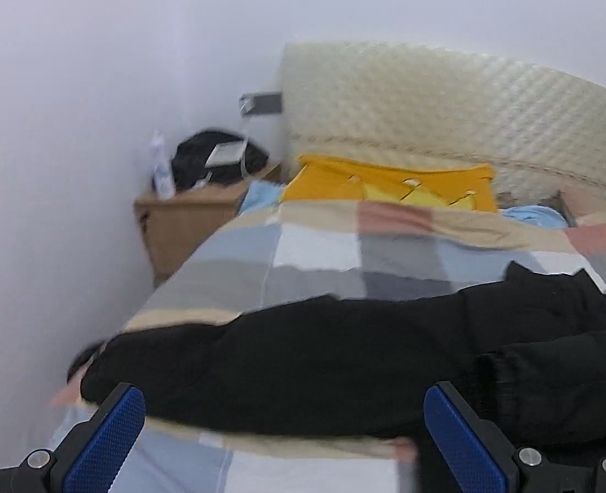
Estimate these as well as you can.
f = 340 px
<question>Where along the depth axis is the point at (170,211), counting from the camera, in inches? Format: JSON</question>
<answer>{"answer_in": 40.9}</answer>
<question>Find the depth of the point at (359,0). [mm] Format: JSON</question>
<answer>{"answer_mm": 948}</answer>
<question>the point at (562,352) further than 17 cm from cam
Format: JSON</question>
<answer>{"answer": true}</answer>
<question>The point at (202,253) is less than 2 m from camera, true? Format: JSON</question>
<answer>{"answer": true}</answer>
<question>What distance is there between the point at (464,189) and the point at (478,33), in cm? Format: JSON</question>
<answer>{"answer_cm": 59.9}</answer>
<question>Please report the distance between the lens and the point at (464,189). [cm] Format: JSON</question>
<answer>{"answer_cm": 86.9}</answer>
